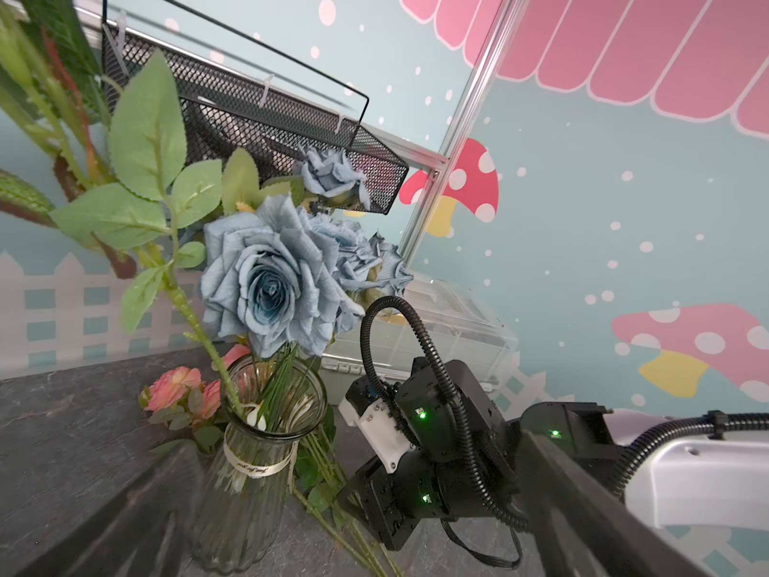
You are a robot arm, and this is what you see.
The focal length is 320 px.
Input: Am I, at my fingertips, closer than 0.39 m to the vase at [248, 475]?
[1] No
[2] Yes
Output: [2]
